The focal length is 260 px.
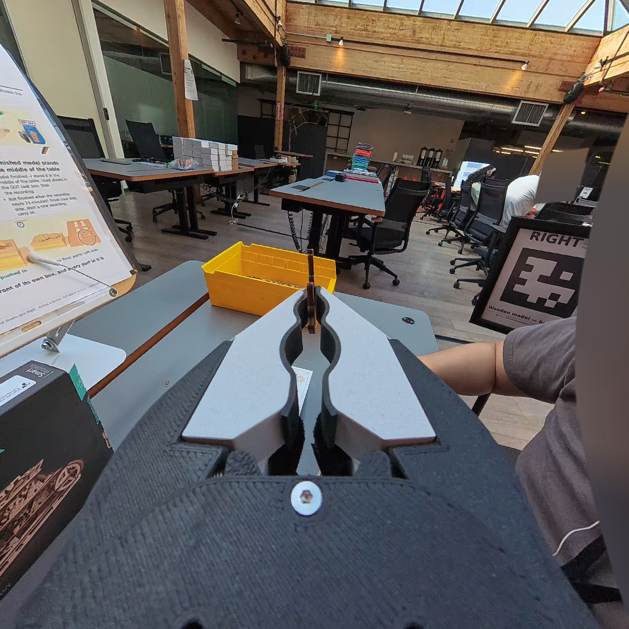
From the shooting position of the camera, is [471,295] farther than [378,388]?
Yes

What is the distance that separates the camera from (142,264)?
7.655ft

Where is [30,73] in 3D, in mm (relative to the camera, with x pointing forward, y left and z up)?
(3104, 3342, 2838)

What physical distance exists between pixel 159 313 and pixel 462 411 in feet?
2.135

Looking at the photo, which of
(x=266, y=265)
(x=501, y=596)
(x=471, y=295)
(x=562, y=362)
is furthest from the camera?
(x=471, y=295)

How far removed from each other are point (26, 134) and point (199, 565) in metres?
0.495

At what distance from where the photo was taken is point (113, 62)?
404.3 cm

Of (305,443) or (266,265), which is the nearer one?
(305,443)

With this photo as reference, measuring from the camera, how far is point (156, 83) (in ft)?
15.904

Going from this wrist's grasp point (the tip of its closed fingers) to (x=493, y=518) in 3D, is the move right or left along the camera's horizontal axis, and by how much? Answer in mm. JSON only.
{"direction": "right", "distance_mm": 35}

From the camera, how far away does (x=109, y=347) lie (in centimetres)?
47.8

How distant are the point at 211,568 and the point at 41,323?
0.413 meters

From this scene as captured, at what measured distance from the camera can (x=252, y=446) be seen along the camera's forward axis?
0.066m

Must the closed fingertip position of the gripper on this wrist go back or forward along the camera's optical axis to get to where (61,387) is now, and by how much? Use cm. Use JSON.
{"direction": "forward", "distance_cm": 7.2}

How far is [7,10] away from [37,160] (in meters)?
4.894

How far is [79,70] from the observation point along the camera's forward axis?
3.605 m

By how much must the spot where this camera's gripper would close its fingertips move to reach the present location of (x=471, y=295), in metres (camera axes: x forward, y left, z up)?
(2.673, -1.683, 0.191)

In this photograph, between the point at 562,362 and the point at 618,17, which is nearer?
the point at 562,362

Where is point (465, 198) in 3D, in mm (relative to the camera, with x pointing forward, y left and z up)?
(3914, -2233, 1728)

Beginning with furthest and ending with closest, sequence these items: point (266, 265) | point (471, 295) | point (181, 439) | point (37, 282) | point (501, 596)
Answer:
point (471, 295)
point (266, 265)
point (37, 282)
point (181, 439)
point (501, 596)

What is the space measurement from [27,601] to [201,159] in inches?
134.28

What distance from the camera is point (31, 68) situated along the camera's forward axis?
3106 millimetres

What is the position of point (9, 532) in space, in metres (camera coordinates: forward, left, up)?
(0.214, 0.247, -0.177)

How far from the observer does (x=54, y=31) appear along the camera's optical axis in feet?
10.654

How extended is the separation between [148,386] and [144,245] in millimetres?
2947

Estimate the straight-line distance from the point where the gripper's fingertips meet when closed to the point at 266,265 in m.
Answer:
0.648

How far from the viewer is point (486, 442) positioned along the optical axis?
0.063 metres
